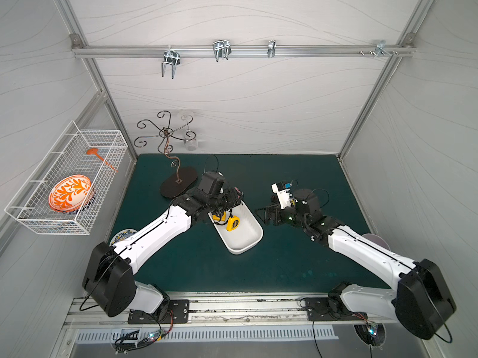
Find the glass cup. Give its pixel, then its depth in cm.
(191, 143), 102.7 cm
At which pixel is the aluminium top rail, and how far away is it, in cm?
(79, 50), 78.0 cm
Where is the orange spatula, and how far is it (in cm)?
(91, 151), 79.4 cm
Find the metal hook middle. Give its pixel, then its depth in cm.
(222, 48), 78.2 cm
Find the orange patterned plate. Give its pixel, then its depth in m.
(71, 193), 0.651 m
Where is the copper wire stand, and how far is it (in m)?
(186, 176), 1.088 m
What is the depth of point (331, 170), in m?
1.195
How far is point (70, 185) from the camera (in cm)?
64.7
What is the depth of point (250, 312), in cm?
75.4
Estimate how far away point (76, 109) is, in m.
0.804
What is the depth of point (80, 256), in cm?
81.1
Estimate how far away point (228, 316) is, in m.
0.740
